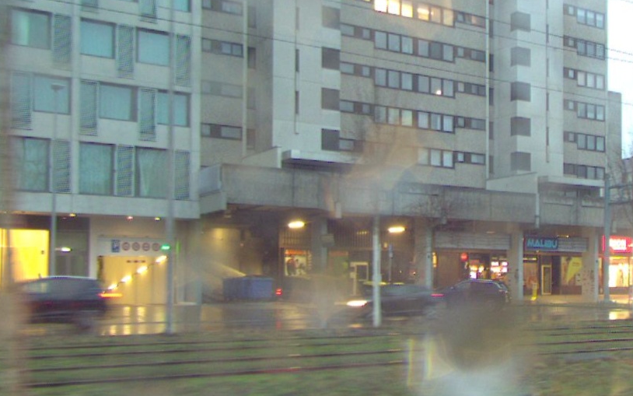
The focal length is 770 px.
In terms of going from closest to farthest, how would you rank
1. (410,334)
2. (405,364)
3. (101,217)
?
(405,364), (410,334), (101,217)

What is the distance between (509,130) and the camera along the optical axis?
205 ft

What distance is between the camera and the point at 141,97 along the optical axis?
38079 millimetres

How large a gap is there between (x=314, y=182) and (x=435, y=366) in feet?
96.5

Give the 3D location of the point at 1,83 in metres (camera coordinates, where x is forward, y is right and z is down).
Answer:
(35.44, -14.07, -4.88)

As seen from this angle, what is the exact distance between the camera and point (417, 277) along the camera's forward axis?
1812 inches

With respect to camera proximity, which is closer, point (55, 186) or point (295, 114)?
point (55, 186)

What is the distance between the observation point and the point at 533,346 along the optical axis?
12.7 m

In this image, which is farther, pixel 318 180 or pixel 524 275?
pixel 524 275

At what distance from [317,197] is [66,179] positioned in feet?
39.9

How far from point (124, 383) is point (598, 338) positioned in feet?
30.7

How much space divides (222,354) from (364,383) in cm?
320

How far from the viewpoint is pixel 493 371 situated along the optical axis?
9.53m

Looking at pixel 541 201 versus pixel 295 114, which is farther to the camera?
pixel 295 114

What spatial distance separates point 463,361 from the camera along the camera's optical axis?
10330 millimetres

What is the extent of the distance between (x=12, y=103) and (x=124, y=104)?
5.73m

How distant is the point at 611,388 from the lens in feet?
26.0

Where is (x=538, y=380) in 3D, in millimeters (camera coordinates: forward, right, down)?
(8943, 2666, 2096)

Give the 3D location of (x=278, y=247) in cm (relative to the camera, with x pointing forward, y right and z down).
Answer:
(4771, -236, 302)

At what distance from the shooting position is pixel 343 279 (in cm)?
4952

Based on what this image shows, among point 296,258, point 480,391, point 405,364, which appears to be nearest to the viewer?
point 480,391

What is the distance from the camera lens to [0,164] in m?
34.9

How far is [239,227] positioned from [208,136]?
6.22 m
